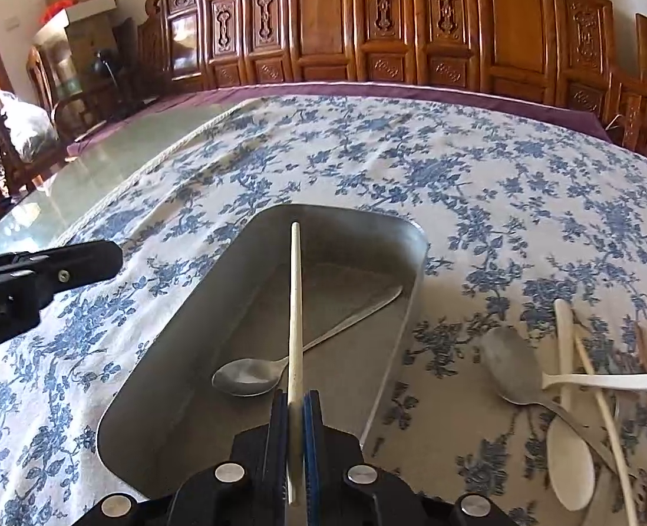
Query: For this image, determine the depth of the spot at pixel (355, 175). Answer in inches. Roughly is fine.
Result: 15 inches
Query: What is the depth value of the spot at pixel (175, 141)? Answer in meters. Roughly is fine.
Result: 0.60 meters
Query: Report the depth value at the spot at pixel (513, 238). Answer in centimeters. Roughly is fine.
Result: 29 centimeters
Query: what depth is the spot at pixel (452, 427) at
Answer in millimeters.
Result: 177 millimeters
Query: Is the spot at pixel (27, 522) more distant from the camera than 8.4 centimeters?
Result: yes
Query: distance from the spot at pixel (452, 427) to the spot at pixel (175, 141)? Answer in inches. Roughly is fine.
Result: 25 inches
